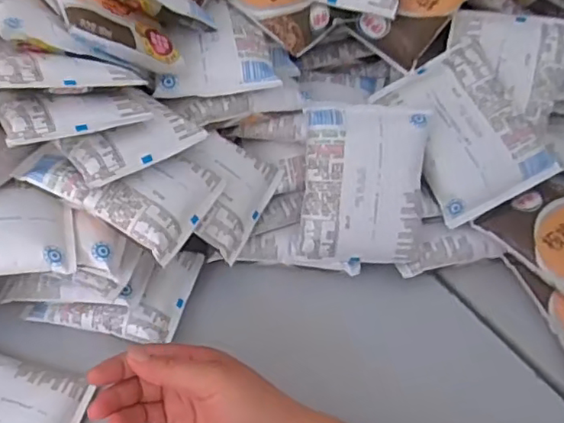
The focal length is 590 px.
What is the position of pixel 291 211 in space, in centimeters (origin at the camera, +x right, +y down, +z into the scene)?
(0.5, 0.1, 51.1)

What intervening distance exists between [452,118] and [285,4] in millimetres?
166

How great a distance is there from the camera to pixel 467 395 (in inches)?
19.04

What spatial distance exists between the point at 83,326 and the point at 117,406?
0.097 metres

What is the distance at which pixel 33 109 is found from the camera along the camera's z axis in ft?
1.188

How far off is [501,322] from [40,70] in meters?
0.394

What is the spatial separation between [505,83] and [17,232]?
1.360 ft

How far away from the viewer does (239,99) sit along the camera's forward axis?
1.557 ft

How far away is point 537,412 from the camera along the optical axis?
1.521 ft

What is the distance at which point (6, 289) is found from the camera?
44.8 centimetres

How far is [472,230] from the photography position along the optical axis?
522 mm

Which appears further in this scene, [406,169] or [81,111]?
[406,169]

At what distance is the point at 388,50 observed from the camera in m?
0.541

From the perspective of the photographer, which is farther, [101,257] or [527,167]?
[527,167]

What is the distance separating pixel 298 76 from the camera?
20.71 inches

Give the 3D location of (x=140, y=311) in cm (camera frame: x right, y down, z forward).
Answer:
(-10.8, 7.6, 43.3)

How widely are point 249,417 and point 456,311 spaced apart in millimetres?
227

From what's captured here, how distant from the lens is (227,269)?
0.495 m

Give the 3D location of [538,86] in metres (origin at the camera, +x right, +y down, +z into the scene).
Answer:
(0.206, -0.102, 0.546)

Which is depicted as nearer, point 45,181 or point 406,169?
point 45,181

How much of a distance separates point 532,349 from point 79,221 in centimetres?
35.4
